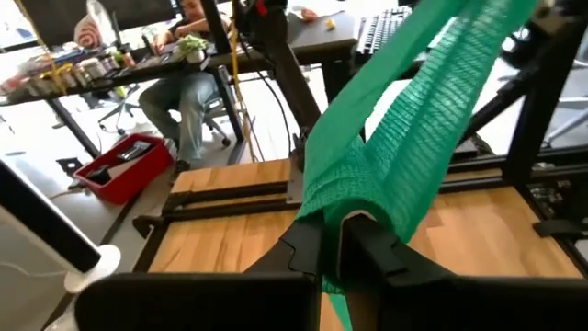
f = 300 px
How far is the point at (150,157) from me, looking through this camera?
Estimated at 2.25m.

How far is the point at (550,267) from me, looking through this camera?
Estimated at 0.44m.

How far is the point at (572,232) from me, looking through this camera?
Estimated at 0.47m.

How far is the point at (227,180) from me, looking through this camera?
Estimated at 0.75m.

